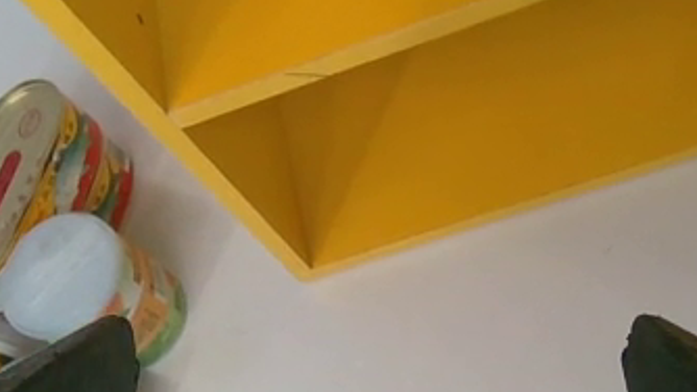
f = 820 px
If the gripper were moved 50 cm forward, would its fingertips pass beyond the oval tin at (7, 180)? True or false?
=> true
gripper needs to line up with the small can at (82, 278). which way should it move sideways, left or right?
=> left
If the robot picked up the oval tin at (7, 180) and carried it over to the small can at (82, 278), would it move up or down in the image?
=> down
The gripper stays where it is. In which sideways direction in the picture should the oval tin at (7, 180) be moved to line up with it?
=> right
